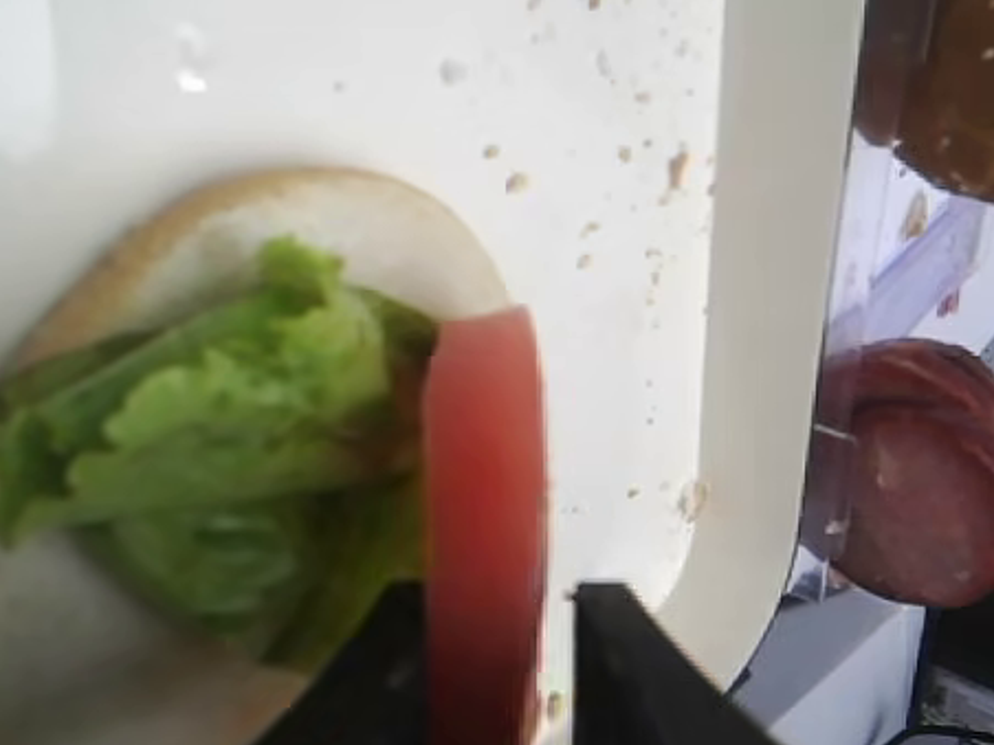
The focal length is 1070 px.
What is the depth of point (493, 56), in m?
0.156
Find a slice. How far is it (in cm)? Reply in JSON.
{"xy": [478, 616], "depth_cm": 10.2}
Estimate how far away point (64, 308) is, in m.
0.110
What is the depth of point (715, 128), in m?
0.217
